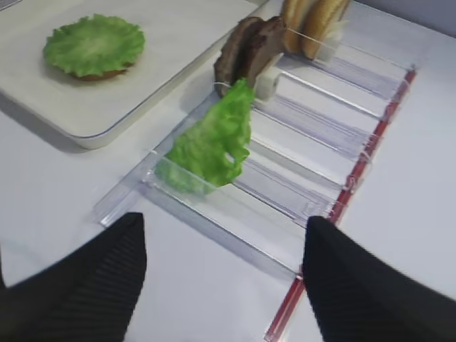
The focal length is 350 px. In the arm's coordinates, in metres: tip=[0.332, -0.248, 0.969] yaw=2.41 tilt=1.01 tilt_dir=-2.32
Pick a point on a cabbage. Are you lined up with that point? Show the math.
Cabbage: at (214, 139)
Spot straight below the gripper: (221, 329)
Offset right in the image ≈ -0.007 m
Offset up in the image ≈ 0.134 m
Image right, in the arm's axes = (cos(yaw), sin(yaw)) = (cos(2.41), sin(2.41)) = (-0.744, 0.668)
Image up, in the arm's axes = (-sin(yaw), cos(yaw)) = (-0.668, -0.744)
Move = offset right * image right + offset up * image up = -0.007 * (-0.744, 0.668) + 0.134 * (-0.668, -0.744) = (-0.084, -0.104) m
Goal = tip + move = (0.332, -0.248) + (-0.084, -0.104) = (0.248, -0.352) m
Length of the move = sqrt((-0.084)^2 + (-0.104)^2) = 0.134 m
Lined up (within 0.02 m)? 0.134 >= 0.02, so no
